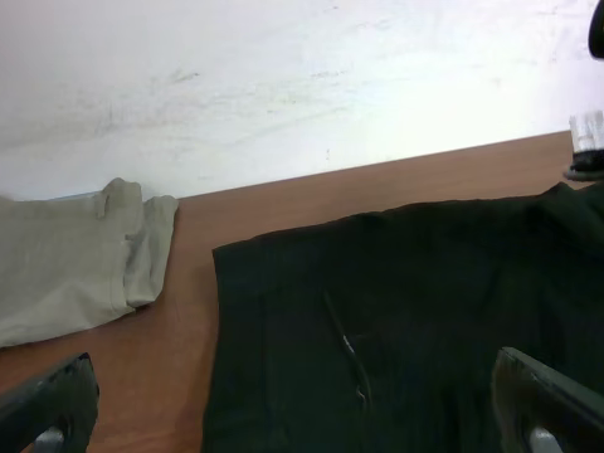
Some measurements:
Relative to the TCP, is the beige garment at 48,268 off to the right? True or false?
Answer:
false
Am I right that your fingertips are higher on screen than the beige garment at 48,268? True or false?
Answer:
false
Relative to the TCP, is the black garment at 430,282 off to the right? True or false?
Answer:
true
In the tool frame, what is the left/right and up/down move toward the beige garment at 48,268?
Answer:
left by 26.1 centimeters / down by 15.4 centimeters
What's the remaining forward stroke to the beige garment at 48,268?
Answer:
29.1 centimeters
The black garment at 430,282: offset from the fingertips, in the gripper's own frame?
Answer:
right by 12.2 centimeters / down by 13.7 centimeters / forward by 24.2 centimeters
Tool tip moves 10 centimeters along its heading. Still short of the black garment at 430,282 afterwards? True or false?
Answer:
true
